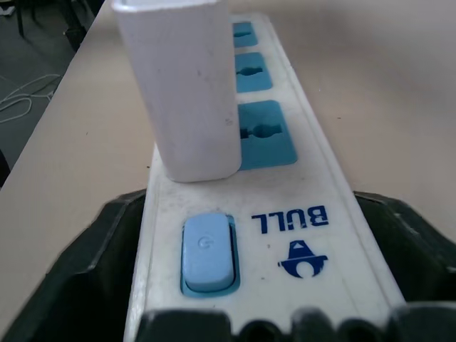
estimated width of the blue rocker switch ... 1.1 cm
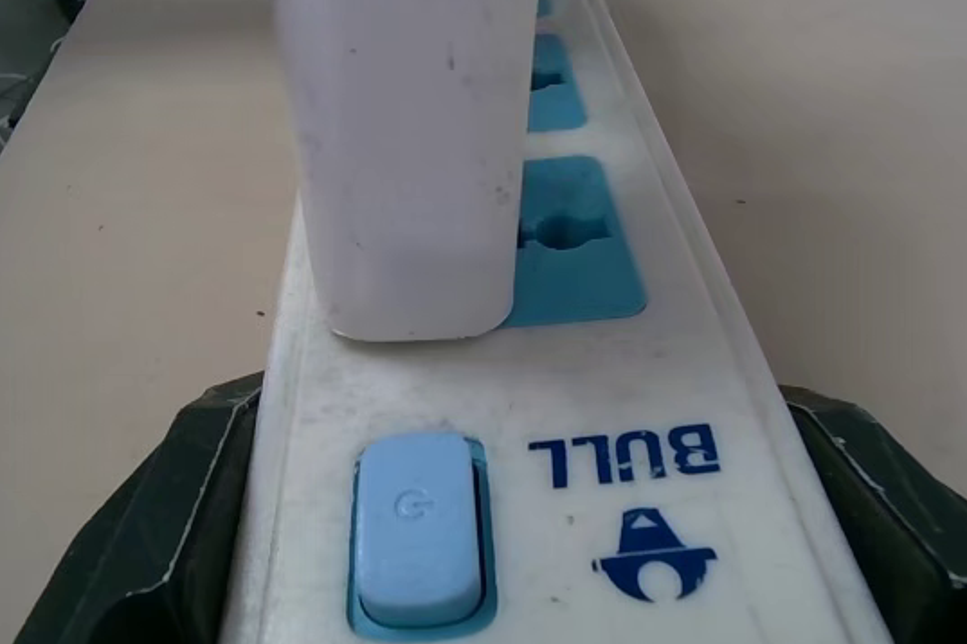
estimated width of the blue switch ... 1.1 cm
